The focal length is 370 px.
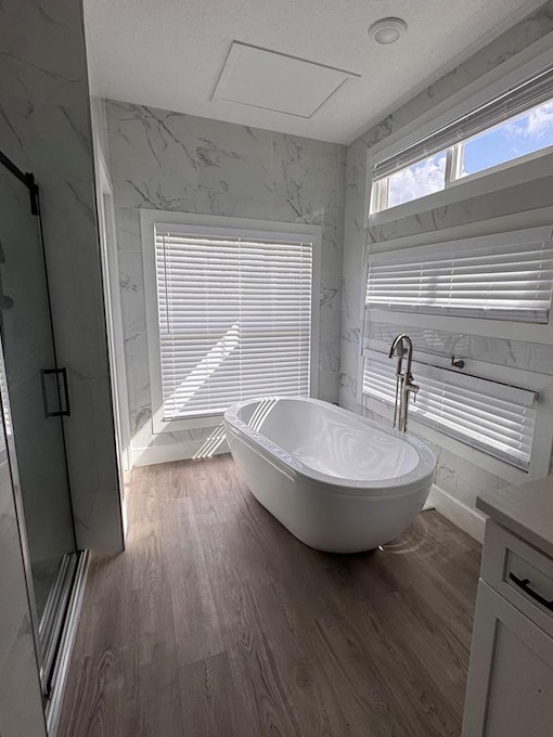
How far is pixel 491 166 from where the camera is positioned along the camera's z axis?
194 cm

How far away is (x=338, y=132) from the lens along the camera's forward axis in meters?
3.02

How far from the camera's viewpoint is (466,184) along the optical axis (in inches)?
81.2

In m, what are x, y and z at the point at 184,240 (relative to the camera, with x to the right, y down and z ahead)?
(-0.72, -1.04, 3.04)

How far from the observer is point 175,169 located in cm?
291

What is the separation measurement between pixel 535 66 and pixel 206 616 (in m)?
3.02

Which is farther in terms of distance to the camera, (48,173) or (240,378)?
(240,378)

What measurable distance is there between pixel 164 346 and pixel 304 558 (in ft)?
6.43

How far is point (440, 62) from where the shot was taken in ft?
6.82

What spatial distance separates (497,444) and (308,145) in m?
2.80

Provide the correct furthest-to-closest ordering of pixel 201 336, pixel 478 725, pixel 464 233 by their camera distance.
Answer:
pixel 201 336 → pixel 464 233 → pixel 478 725

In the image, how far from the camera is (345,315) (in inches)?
136

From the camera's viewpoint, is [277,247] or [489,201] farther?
[277,247]

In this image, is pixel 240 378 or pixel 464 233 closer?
pixel 464 233

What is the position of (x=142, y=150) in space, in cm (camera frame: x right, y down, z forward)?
(-98, -163, 282)

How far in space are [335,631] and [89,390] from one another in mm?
1657

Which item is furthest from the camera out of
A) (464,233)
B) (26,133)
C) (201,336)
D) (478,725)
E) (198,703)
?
(201,336)

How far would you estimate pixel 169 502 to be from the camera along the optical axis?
106 inches

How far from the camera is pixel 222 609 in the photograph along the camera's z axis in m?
1.78

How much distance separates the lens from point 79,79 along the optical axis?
1.76 m

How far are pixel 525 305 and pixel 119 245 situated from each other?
2.74 metres

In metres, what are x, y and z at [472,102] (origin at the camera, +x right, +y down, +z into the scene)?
(1.11, -1.50, 1.99)

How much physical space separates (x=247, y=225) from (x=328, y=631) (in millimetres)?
2842
